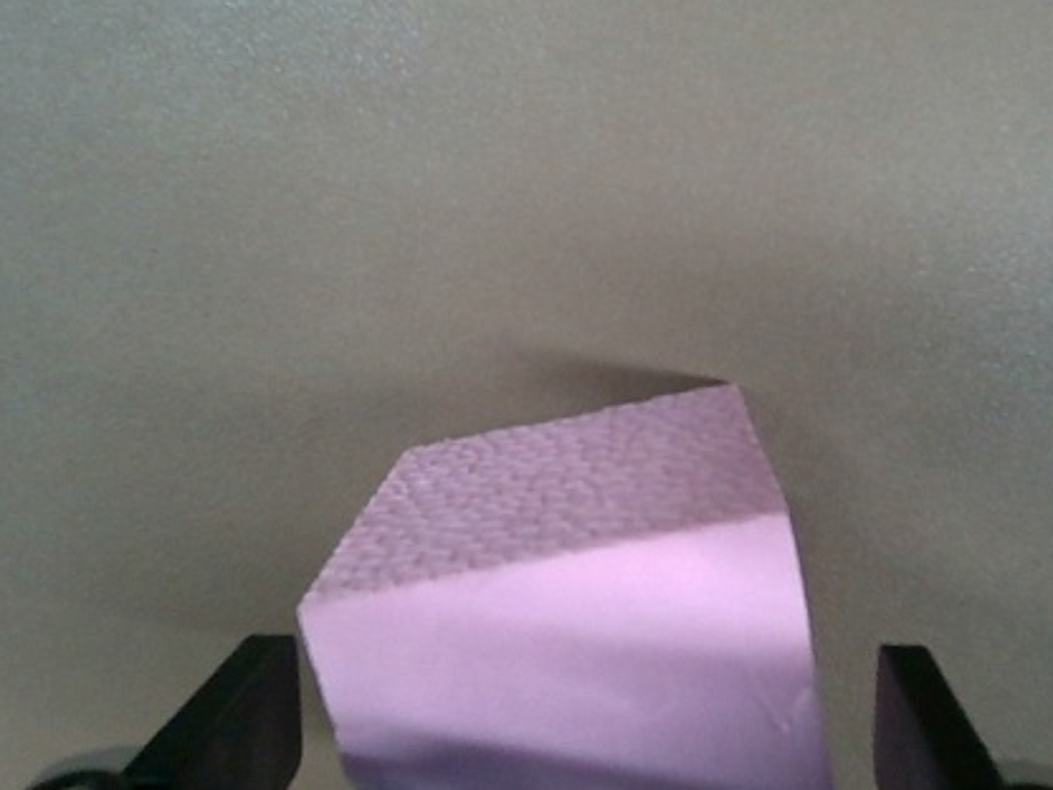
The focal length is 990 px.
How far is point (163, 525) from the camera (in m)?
0.18
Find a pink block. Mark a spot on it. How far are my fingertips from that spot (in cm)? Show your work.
Where the fingertips would meet: at (589, 693), depth ≈ 16.4 cm
Pink block: at (555, 621), depth ≈ 11.6 cm
Forward = object depth - fingertip depth = 11.6 - 16.4 = -4.8 cm
Right of the fingertips ≈ -0.1 cm
Down from the fingertips ≈ -2.7 cm
Straight-line distance = √(forward² + right² + down²) = √((-4.8)² + (-0.1)² + (-2.7)²) = 5.5 cm
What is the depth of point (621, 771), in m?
0.12
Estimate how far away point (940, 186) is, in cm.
16.7
